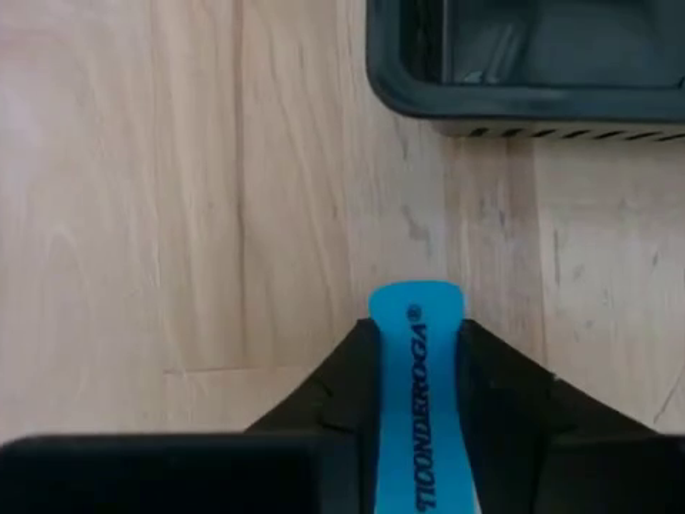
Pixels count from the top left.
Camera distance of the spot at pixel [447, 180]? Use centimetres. 11.0 centimetres
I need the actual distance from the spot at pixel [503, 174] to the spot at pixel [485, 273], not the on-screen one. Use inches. 0.9 inches
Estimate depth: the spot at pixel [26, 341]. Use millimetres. 117 millimetres
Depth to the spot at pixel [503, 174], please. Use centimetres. 10.9 centimetres
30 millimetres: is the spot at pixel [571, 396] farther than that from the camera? yes
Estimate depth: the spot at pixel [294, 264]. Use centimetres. 11.3 centimetres
